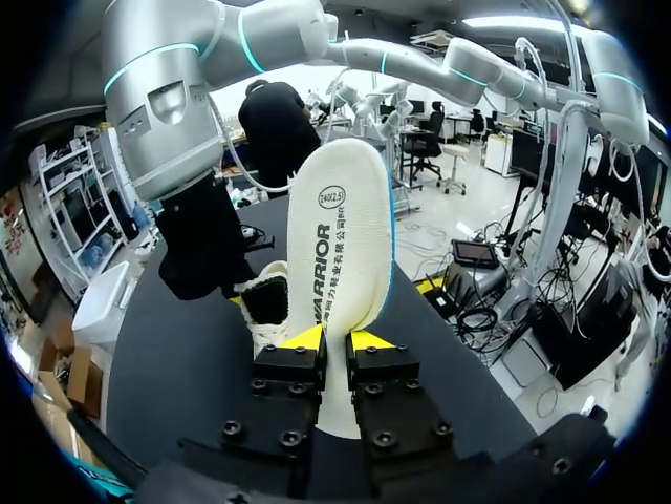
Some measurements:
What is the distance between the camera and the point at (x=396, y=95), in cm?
133.9 centimeters
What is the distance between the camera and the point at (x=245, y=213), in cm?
69.6 centimeters
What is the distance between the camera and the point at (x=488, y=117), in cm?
431.5 centimeters
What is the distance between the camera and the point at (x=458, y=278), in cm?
102.4 centimeters
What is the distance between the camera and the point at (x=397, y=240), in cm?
175.9 centimeters
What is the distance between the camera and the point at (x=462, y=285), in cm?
100.0 centimeters
